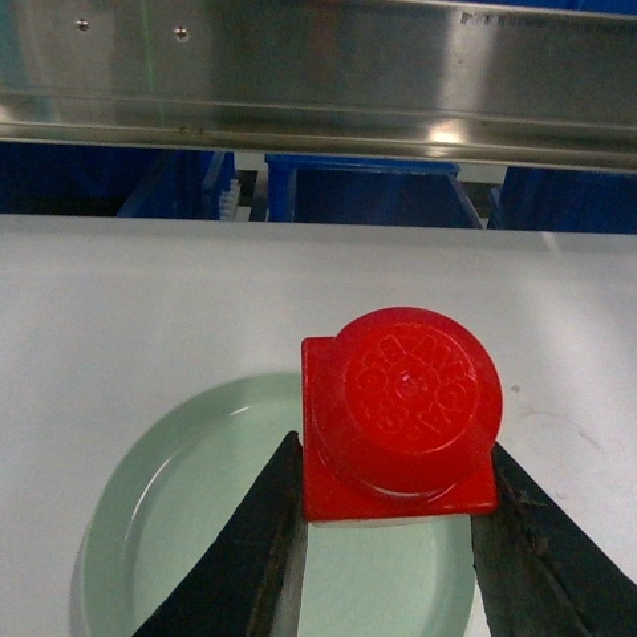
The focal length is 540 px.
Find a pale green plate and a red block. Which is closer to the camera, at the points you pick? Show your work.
Pale green plate: at (159, 516), depth ≈ 25.9 cm
Red block: at (398, 414), depth ≈ 7.4 cm
Comparison: 7.4 < 25.9
Answer: red block
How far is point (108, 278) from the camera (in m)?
0.38
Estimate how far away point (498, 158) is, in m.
0.38
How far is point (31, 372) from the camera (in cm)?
31.9
